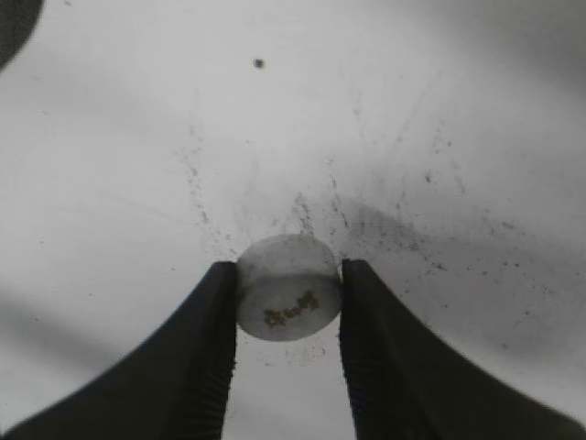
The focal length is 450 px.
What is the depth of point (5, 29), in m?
0.138
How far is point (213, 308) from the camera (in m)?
0.092
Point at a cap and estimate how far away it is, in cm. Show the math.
Pixel: (288, 287)
Endpoints: (289, 234), (289, 341)
Size in the image = 341 - 234 = 107 px
Actual size ≈ 2.8 cm
Depth = focal length × actual size / size in the image = 450 × 2.8 / 107 = 11.8 cm
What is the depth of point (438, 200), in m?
0.128
